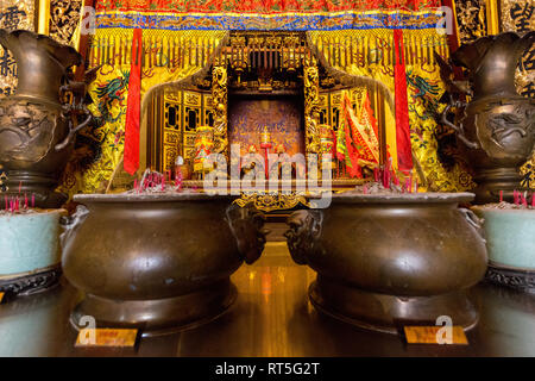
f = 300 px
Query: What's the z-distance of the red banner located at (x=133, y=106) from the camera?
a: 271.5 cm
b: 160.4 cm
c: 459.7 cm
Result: b
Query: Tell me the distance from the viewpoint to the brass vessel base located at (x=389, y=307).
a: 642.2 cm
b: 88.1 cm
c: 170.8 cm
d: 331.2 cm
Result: b
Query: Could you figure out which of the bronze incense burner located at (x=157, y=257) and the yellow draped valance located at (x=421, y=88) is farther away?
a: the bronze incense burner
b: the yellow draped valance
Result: b
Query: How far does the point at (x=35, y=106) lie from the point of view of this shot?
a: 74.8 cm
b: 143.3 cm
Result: b
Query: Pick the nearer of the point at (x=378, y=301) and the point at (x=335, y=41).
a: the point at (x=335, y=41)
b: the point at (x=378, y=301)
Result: b
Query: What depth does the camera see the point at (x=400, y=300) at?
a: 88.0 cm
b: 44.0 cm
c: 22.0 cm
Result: a
